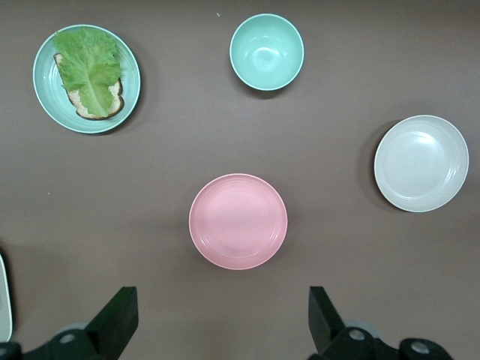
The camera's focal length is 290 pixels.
Prompt: i wonder if the pink plate near column 237, row 221 is wider than 26 centimeters
Response: No

Prompt: Verify: width of the green bowl near column 267, row 52 > 6.3 centimeters?
Response: Yes

Prompt: How far is the pink plate near column 237, row 221 from where the picture was taken in cm?
Response: I'd say 60.4 centimeters.

Prompt: The green bowl near column 267, row 52 is how far from the camera in cm?
Response: Roughly 55.9 centimeters.

